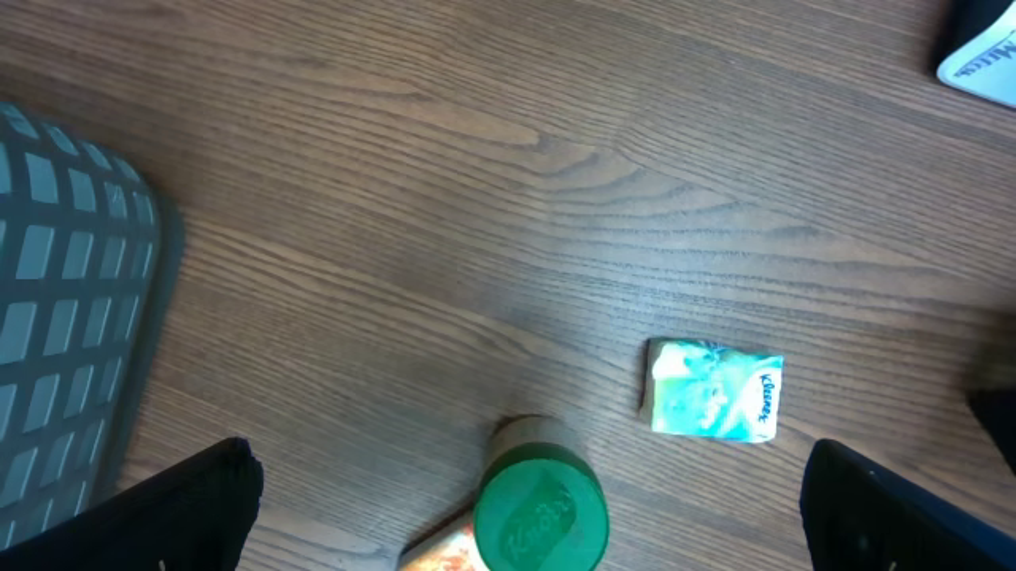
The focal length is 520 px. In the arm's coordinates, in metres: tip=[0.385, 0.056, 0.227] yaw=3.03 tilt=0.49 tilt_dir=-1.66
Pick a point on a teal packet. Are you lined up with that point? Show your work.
Teal packet: at (715, 383)
Where the gripper would land: (512, 351)
Error right in the picture ≈ 0.117 m
Error up in the picture ≈ -0.014 m
Picture right, in the arm's axes = (cos(yaw), sin(yaw)) = (cos(3.03), sin(3.03)) = (-0.994, 0.111)
Picture up, in the arm's axes = (-sin(yaw), cos(yaw)) = (-0.111, -0.994)
Move = error right × picture right + error up × picture up = 0.117 × (-0.994, 0.111) + (-0.014) × (-0.111, -0.994) = (-0.115, 0.027) m
New position = tip + move = (0.385, 0.056) + (-0.115, 0.027) = (0.270, 0.083) m
Distance to move = √((-0.115)² + 0.027²) = 0.118 m
Lined up (within 0.02 m)? 0.118 ≥ 0.02, so no
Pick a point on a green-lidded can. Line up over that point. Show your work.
Green-lidded can: at (542, 521)
Where the gripper would land: (512, 351)
Error right in the picture ≈ 0.016 m
Error up in the picture ≈ -0.071 m
Picture right, in the arm's axes = (cos(yaw), sin(yaw)) = (cos(3.03), sin(3.03)) = (-0.994, 0.111)
Picture up, in the arm's axes = (-sin(yaw), cos(yaw)) = (-0.111, -0.994)
Move = error right × picture right + error up × picture up = 0.016 × (-0.994, 0.111) + (-0.071) × (-0.111, -0.994) = (-0.008, 0.072) m
New position = tip + move = (0.385, 0.056) + (-0.008, 0.072) = (0.377, 0.128) m
Distance to move = √((-0.008)² + 0.072²) = 0.072 m
Already lined up (within 0.02 m)? 0.072 ≥ 0.02, so no
